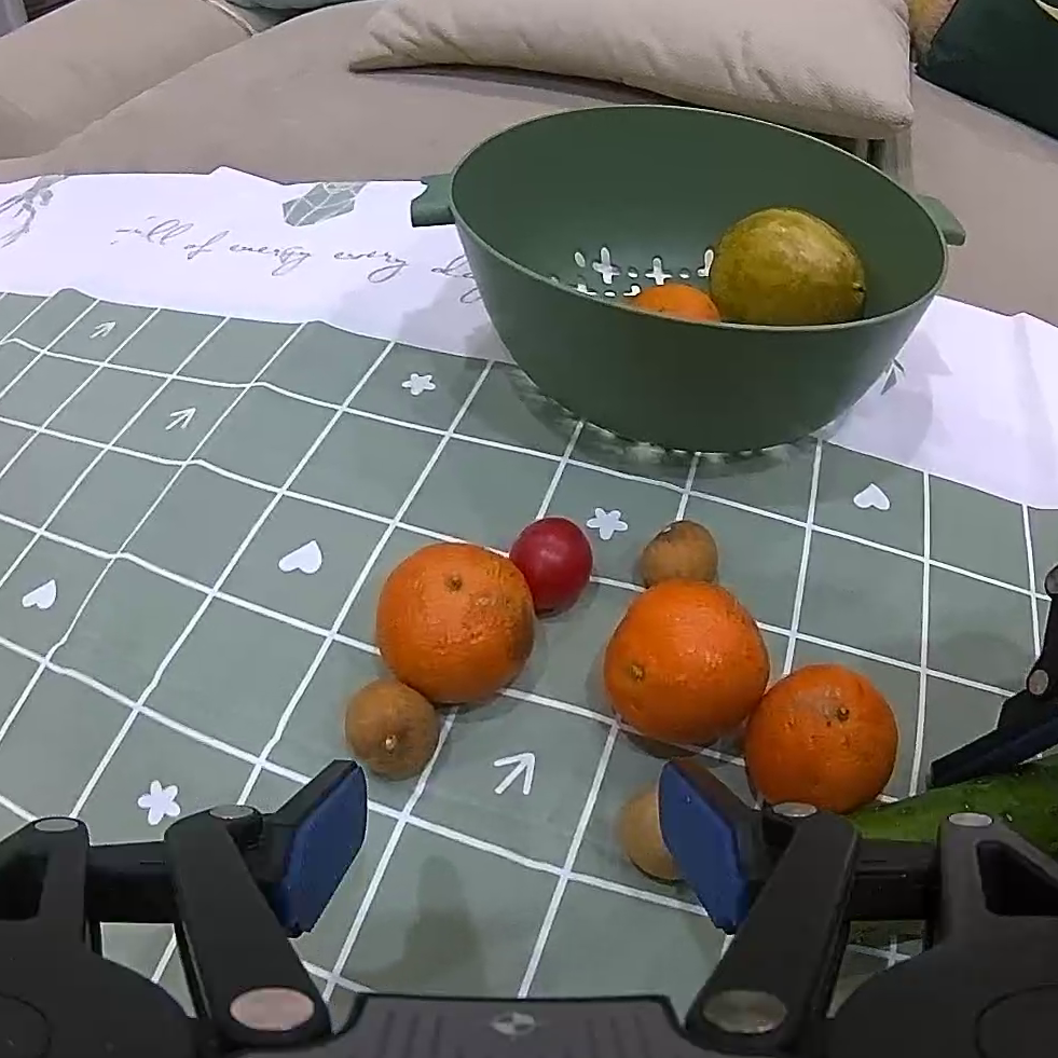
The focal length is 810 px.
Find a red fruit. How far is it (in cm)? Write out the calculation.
Pixel: (551, 563)
Endpoints: (535, 521), (575, 603)
Apparent size = sqrt((575 - 535)**2 + (603 - 521)**2) = 91 px
Actual size ~ 2.8 cm
Depth = focal length * actual size / apparent size = 810 * 2.8 / 91 = 24.9 cm
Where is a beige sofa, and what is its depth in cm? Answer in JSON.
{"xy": [292, 102], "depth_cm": 55.4}
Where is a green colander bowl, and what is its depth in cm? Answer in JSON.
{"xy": [697, 372], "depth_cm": 24.0}
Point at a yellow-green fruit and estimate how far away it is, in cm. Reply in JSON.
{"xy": [785, 266], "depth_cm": 29.7}
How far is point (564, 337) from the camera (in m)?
0.250
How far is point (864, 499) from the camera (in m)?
0.288
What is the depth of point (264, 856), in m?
0.101
